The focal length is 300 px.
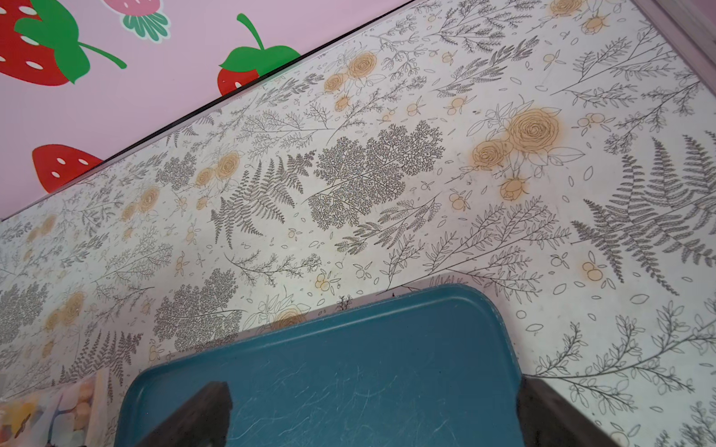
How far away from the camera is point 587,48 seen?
0.894 feet

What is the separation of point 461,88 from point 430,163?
87 millimetres

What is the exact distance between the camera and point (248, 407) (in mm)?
268

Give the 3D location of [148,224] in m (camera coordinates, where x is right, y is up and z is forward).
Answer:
(-0.298, -0.001, 0.445)

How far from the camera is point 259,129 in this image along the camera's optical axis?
0.43 meters

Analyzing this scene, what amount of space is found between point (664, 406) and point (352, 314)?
8.23 inches

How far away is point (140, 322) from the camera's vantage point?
376mm

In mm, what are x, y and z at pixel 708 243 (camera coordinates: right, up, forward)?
(232, -13, 186)

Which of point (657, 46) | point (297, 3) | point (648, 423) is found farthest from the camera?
point (297, 3)

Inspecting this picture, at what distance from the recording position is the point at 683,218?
0.20 metres

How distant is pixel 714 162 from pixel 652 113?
5.4 centimetres

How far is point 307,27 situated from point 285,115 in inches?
5.32

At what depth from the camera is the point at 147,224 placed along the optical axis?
44.7 cm

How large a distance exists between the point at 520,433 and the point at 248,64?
0.54 meters

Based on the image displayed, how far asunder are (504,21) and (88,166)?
0.74m

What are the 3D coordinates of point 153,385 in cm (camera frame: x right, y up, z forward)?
(-21.4, -16.0, 32.5)

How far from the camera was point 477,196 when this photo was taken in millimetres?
262

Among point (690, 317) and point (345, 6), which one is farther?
point (345, 6)

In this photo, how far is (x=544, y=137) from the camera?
0.26 meters

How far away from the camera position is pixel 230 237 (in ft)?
1.21

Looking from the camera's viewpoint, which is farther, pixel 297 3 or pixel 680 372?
pixel 297 3

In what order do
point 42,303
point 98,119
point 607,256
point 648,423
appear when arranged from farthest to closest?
1. point 98,119
2. point 42,303
3. point 607,256
4. point 648,423

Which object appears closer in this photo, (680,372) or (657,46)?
(680,372)
